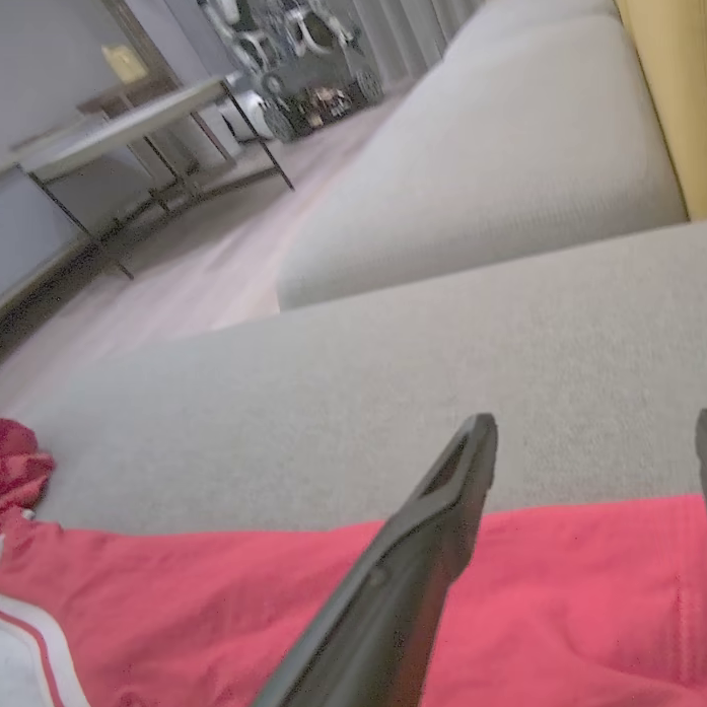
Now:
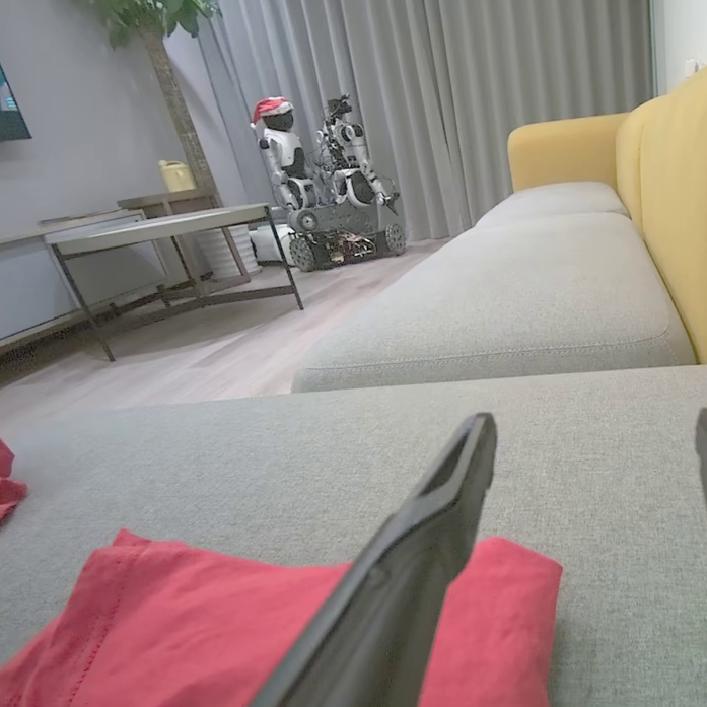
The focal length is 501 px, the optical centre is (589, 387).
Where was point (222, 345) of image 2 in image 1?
[227, 244]
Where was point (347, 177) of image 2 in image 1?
[300, 20]
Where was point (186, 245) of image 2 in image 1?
[161, 141]
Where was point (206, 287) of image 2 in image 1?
[196, 182]
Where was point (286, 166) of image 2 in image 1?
[233, 22]
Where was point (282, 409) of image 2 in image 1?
[256, 341]
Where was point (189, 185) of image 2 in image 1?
[139, 70]
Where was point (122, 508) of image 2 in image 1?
[129, 471]
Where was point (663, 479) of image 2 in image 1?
[598, 392]
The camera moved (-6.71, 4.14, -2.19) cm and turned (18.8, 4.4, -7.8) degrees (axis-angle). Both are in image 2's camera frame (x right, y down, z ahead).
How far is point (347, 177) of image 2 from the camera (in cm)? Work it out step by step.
In image 1: (300, 20)
Lens distortion: too large to triangulate
Depth ≈ 314.9 cm
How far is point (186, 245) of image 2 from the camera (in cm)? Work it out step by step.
In image 1: (161, 141)
Lens distortion: too large to triangulate
Depth ≈ 272.3 cm
